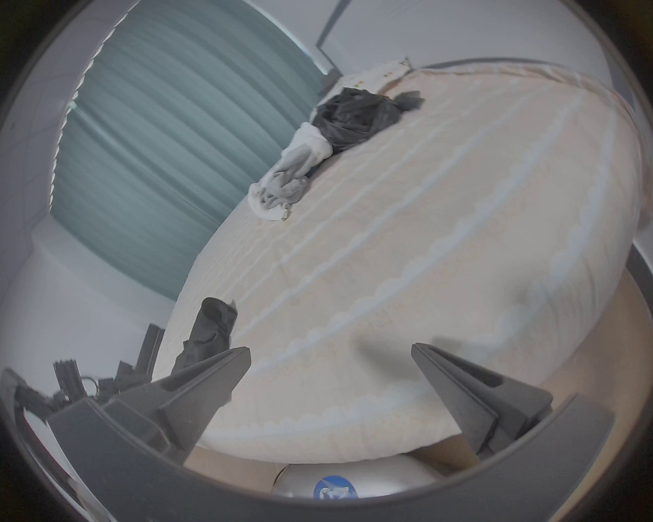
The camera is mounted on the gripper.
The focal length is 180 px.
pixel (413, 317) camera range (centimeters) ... 12.1
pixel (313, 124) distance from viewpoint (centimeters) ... 40.2
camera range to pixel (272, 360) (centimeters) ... 18.9
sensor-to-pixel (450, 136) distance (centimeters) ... 18.4
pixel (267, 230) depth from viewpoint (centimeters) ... 42.9
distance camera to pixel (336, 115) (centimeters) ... 32.3
